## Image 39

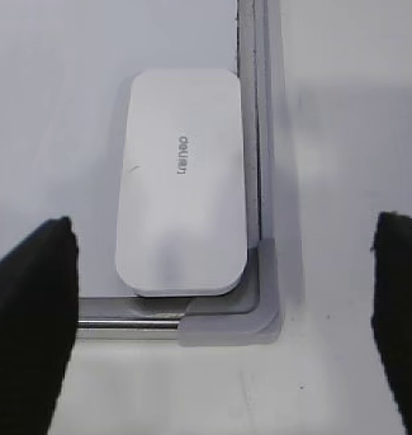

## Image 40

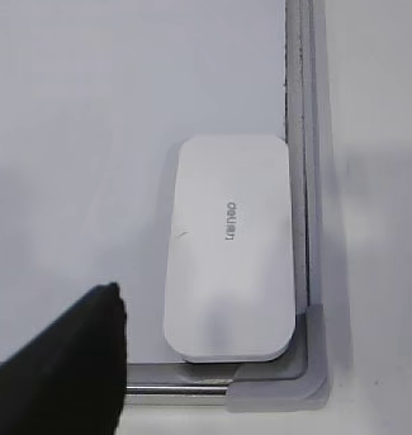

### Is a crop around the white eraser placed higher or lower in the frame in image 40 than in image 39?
Lower.

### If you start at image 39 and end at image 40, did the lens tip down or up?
Up.

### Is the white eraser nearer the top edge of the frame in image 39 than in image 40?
Yes.

